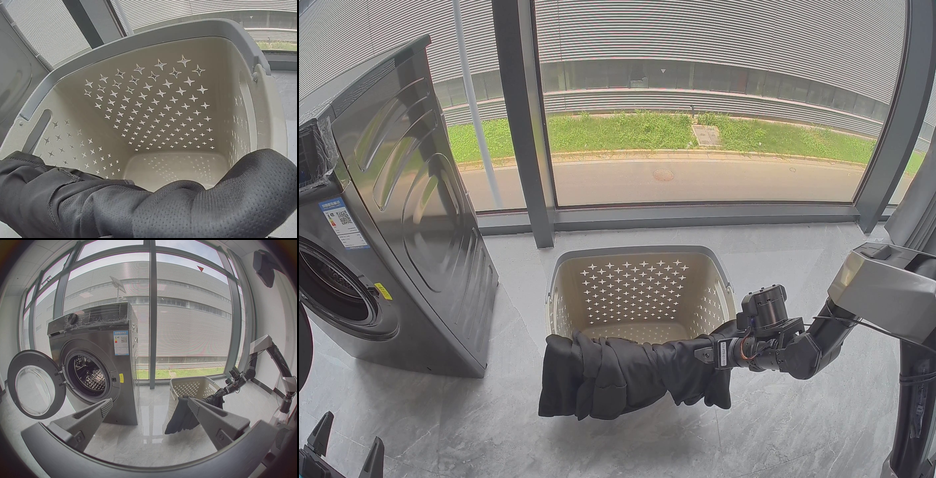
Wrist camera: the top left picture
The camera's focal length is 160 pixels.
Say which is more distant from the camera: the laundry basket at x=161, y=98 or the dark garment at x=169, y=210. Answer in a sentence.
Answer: Between the laundry basket at x=161, y=98 and the dark garment at x=169, y=210, the one lying at greater depth is the laundry basket.
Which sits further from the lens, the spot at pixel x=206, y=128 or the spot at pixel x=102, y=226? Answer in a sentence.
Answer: Of the spot at pixel x=102, y=226 and the spot at pixel x=206, y=128, the one farther from the camera is the spot at pixel x=206, y=128.
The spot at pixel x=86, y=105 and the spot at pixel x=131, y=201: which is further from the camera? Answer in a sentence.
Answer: Between the spot at pixel x=86, y=105 and the spot at pixel x=131, y=201, the more distant from the lens is the spot at pixel x=86, y=105.
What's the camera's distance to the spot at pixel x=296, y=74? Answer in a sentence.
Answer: Seen from the camera, the spot at pixel x=296, y=74 lies at a depth of 20.1 in.
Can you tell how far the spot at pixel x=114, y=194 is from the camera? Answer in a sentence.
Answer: The spot at pixel x=114, y=194 appears at a camera distance of 4.4 in.
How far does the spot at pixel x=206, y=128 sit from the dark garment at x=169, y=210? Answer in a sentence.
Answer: The straight-line distance between the dark garment at x=169, y=210 and the spot at pixel x=206, y=128 is 12.3 in.
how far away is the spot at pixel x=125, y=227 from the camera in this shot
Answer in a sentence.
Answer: The distance between the camera and the spot at pixel x=125, y=227 comes out to 3.2 in.
